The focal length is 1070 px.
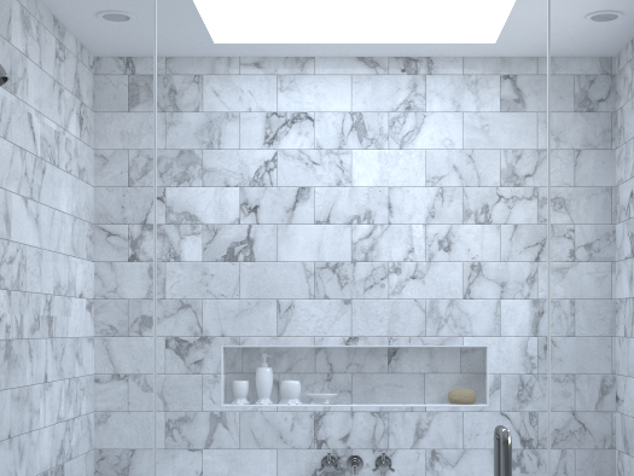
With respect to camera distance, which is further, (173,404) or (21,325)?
(173,404)

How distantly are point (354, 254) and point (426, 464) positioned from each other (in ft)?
4.68

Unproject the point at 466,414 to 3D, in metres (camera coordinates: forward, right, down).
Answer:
(6.22, 0.88, 1.04)

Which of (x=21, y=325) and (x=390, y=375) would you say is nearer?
(x=21, y=325)

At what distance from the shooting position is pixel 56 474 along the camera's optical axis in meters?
5.80

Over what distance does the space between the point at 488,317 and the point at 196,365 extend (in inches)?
71.1

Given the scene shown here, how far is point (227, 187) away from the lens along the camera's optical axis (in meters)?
7.03

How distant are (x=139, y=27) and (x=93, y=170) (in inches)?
39.3

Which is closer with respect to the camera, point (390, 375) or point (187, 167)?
point (390, 375)

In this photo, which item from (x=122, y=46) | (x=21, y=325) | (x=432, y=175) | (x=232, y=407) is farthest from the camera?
(x=122, y=46)

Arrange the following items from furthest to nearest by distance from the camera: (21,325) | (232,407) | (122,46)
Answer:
1. (122,46)
2. (232,407)
3. (21,325)

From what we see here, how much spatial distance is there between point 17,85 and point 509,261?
3.20 m

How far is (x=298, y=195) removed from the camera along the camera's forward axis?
6.97 m

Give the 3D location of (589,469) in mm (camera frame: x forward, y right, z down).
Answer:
(6156, 1603, 1356)

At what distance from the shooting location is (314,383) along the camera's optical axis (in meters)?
6.42

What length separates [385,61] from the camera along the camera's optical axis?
744 cm

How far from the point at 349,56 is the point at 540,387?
265cm

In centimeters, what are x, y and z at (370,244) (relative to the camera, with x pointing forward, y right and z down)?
(677, 34, 4)

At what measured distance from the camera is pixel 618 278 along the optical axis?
6687mm

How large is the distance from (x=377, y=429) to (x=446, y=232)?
1.40 m

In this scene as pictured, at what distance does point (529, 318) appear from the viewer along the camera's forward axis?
258 inches

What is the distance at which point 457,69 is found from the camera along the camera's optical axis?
7.41 metres

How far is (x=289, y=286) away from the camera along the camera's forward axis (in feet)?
21.8
